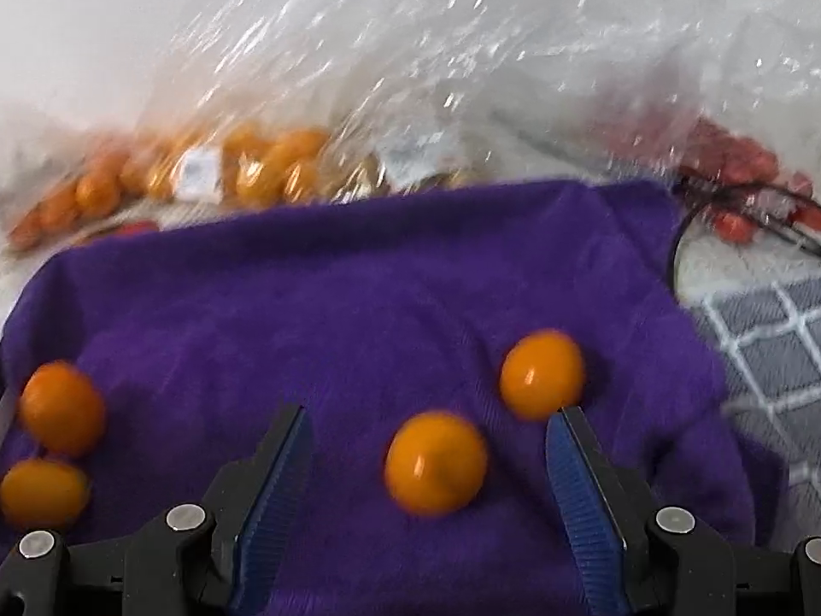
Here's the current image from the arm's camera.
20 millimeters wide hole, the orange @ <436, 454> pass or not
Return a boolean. false
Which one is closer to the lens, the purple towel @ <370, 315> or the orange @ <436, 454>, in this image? That's the orange.
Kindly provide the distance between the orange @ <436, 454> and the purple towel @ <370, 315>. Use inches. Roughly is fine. Best guess: 4 inches.
